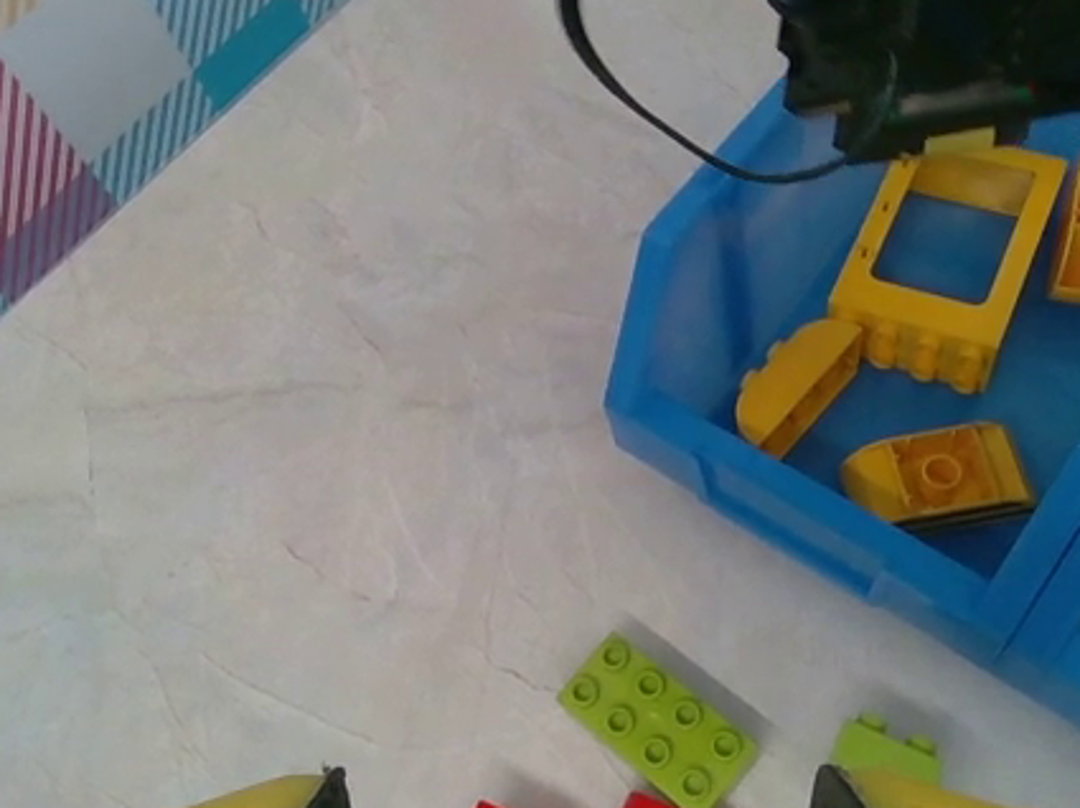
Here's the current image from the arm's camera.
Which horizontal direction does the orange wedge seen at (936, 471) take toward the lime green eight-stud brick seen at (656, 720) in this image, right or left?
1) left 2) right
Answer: 1)
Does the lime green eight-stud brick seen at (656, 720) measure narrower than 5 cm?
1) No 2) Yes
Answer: 2)
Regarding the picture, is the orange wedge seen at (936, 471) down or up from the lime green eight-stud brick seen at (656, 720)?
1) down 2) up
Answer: 2)
